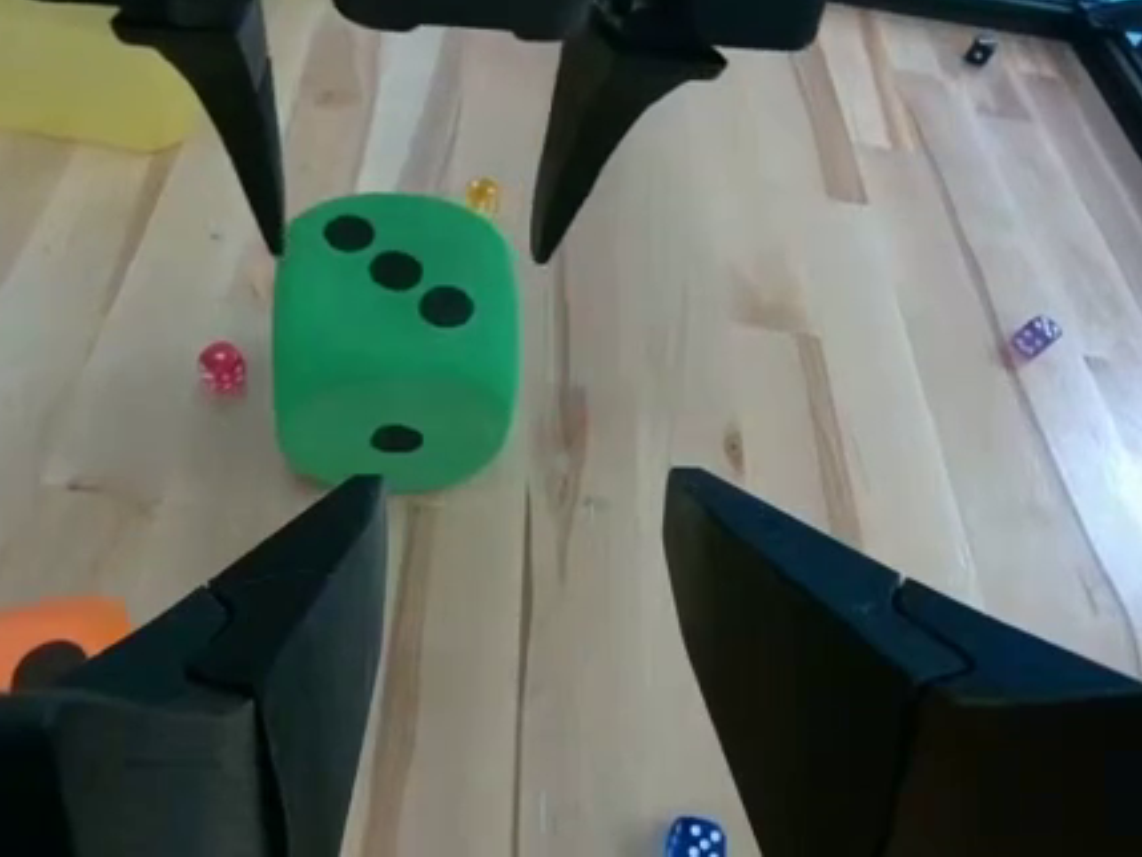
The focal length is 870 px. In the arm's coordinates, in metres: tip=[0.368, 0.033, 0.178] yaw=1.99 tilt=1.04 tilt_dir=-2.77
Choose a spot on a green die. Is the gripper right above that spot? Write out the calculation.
Green die: at (397, 294)
Spot straight below the gripper: (448, 832)
Gap right in the picture: about -0.023 m
Gap up in the picture: about 0.132 m
Picture right, in the arm's axes = (cos(yaw), sin(yaw)) = (cos(1.99), sin(1.99)) = (-0.407, 0.913)
Picture up, in the arm's axes = (-sin(yaw), cos(yaw)) = (-0.913, -0.407)
Move = gap right * picture right + gap up * picture up = -0.023 * (-0.407, 0.913) + 0.132 * (-0.913, -0.407) = (-0.111, -0.075) m
Target = tip + move = (0.368, 0.033) + (-0.111, -0.075) = (0.257, -0.042) m
Length of the move = sqrt((-0.111)^2 + (-0.075)^2) = 0.134 m
Lined up (within 0.02 m)? 0.134 >= 0.02, so no
